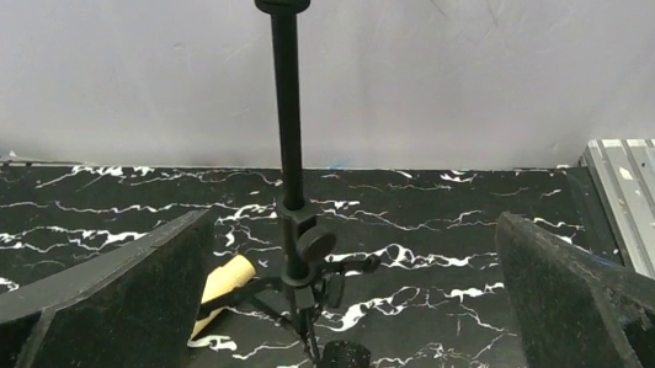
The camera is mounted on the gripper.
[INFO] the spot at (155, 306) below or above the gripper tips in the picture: below
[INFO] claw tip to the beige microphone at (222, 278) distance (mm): 322
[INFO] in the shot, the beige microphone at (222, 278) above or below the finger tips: below
